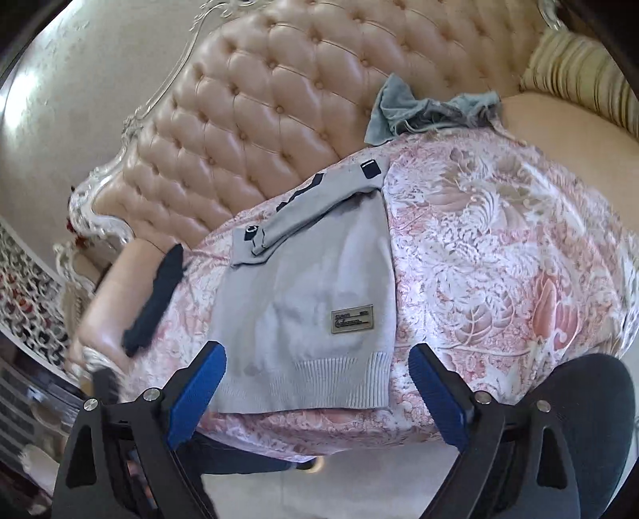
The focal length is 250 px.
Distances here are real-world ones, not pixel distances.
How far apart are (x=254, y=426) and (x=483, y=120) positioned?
26.90 inches

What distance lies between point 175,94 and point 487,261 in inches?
35.25

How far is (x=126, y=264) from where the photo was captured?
74.4cm

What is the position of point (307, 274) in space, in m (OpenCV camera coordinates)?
(-0.012, 0.001, 0.321)

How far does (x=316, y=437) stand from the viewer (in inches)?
8.79

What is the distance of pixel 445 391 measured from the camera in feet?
0.23

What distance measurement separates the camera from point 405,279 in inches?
9.76

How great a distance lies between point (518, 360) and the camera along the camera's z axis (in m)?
0.14

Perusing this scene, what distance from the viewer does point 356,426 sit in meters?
0.19

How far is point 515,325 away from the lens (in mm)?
158

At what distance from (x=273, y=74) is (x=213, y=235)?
555 millimetres

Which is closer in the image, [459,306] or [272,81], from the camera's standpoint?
[459,306]

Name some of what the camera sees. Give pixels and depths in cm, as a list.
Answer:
- small rectangular metal-look label (352, 318): 24.7 cm
- crumpled blue-grey denim garment (423, 109): 43.2 cm

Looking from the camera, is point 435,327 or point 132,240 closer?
point 435,327

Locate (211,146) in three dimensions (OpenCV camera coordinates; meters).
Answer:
(-0.325, -0.390, 0.630)

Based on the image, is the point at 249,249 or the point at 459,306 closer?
the point at 459,306

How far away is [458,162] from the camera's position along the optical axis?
1.016ft

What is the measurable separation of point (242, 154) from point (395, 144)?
439 mm
